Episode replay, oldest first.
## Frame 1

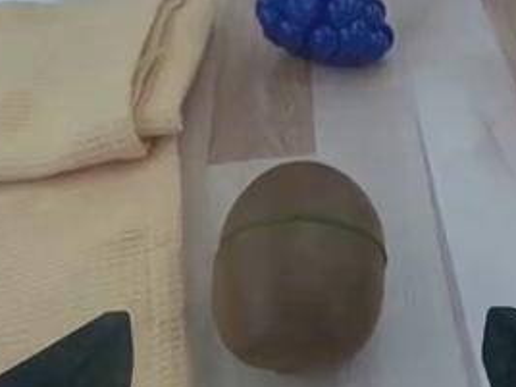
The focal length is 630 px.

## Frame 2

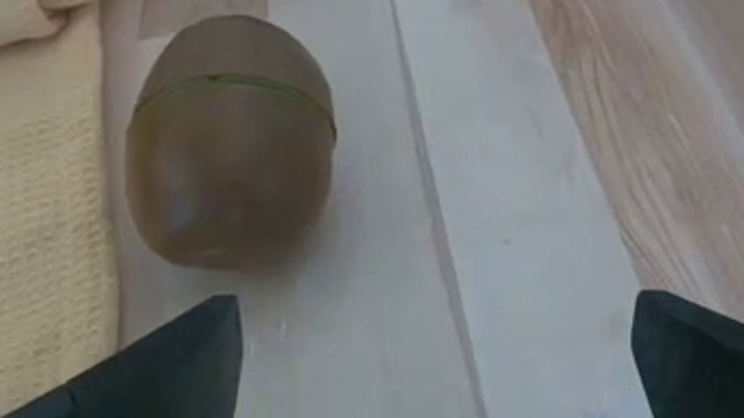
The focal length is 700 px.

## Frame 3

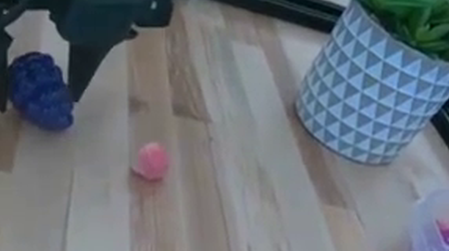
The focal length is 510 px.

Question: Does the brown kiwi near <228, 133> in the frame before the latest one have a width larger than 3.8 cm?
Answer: yep

